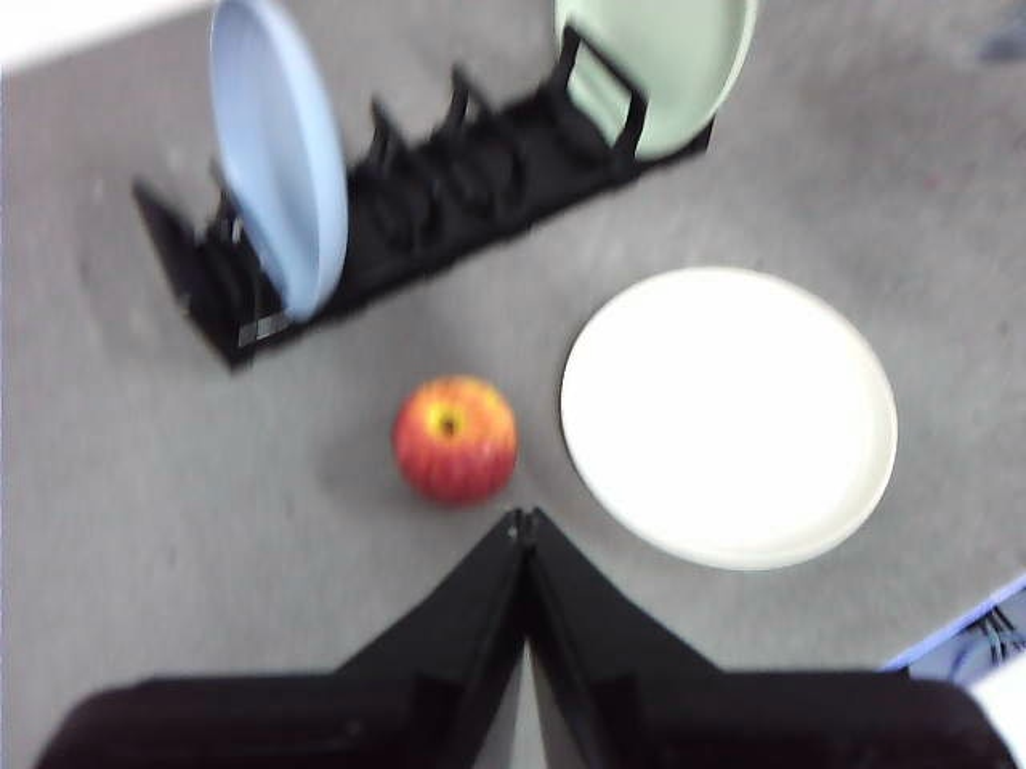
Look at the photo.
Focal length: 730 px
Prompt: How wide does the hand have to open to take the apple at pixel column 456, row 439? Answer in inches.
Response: 2.8

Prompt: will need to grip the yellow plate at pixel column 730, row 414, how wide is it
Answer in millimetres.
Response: 203

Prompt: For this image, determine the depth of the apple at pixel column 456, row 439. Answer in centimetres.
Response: 40.5

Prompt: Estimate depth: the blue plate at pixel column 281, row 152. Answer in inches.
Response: 19.7

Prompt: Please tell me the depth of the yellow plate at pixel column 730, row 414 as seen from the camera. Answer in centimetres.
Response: 46.8

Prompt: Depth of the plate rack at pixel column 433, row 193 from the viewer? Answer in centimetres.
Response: 49.2

